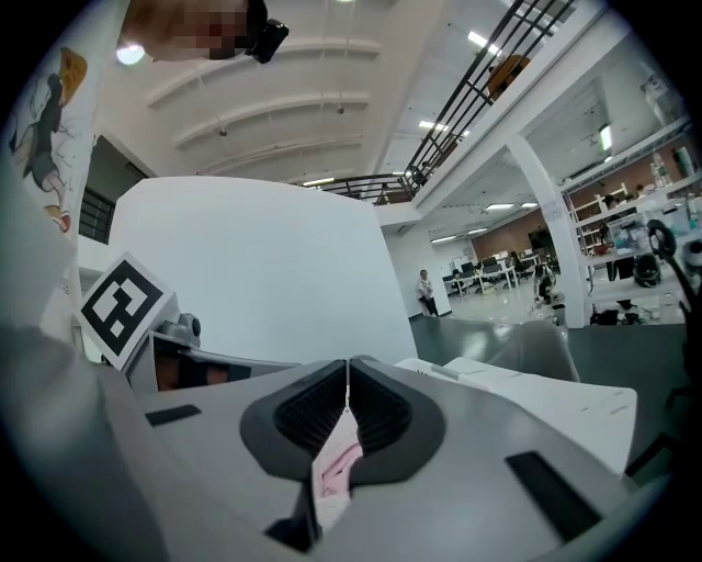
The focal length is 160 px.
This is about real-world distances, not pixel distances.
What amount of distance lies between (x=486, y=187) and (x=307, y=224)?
12.281 feet

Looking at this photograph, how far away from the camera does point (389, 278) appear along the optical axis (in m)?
1.624

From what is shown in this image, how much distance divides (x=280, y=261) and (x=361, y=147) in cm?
588.4

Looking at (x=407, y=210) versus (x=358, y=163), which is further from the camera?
(x=358, y=163)

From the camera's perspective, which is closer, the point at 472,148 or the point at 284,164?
the point at 472,148

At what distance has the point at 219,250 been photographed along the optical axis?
1.275 m

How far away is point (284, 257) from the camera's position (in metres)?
1.433

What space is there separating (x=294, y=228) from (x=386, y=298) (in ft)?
3.637

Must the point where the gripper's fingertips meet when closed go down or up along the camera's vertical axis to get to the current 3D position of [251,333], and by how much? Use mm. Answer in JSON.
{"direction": "down", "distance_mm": 416}

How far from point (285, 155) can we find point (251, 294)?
18.149 ft

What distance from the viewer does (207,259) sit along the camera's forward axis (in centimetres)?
121.8

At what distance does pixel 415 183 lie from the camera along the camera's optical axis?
368.8cm

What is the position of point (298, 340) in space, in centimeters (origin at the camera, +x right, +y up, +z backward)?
(-43.9, -55.5, -135.4)

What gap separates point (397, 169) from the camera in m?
6.076

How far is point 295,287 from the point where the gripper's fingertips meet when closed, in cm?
139.6

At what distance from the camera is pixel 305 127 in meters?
3.793

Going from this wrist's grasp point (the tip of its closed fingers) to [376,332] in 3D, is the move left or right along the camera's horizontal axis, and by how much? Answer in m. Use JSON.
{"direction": "right", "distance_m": 0.265}

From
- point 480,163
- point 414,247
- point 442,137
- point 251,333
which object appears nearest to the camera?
point 251,333

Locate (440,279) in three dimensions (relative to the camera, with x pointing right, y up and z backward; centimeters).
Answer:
(273.0, -7.3, -461.8)

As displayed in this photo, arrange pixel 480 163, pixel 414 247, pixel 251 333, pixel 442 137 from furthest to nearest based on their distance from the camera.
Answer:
1. pixel 414 247
2. pixel 442 137
3. pixel 480 163
4. pixel 251 333

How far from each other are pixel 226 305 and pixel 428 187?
3634 mm

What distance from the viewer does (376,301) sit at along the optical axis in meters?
1.561

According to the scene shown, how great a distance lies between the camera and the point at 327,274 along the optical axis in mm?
1509

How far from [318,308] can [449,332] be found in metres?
2.795

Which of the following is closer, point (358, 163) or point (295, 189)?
point (295, 189)

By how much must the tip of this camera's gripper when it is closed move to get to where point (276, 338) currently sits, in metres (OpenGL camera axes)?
(-0.610, -0.472, -1.192)

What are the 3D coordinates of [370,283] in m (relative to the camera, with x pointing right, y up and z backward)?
(0.198, -0.065, -1.579)
